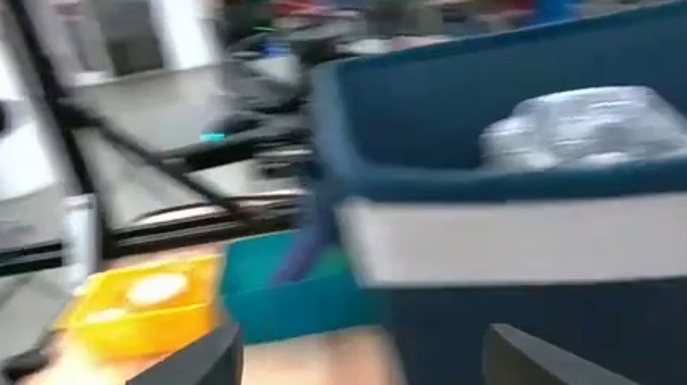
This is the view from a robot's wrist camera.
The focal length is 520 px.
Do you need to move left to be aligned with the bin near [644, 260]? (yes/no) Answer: No
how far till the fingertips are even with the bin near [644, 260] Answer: ~5 centimeters
